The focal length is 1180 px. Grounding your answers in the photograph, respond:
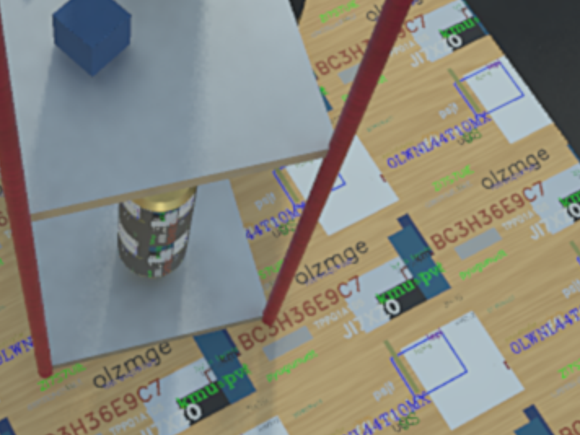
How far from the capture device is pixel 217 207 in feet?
3.029

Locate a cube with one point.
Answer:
[92, 28]

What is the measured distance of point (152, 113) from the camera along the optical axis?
632mm

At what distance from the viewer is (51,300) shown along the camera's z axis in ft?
2.866

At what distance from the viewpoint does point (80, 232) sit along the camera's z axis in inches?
35.38
